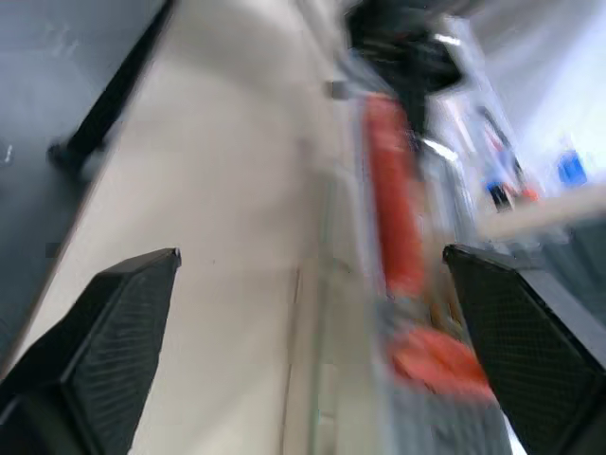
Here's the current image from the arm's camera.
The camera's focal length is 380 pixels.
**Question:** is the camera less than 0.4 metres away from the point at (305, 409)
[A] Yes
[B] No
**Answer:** [A] Yes

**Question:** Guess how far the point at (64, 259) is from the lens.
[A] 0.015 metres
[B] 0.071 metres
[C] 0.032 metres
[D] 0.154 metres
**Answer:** [D] 0.154 metres

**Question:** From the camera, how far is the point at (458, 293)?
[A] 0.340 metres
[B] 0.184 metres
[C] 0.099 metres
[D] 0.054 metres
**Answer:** [C] 0.099 metres

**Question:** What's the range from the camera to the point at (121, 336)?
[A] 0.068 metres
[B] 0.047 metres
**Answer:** [A] 0.068 metres

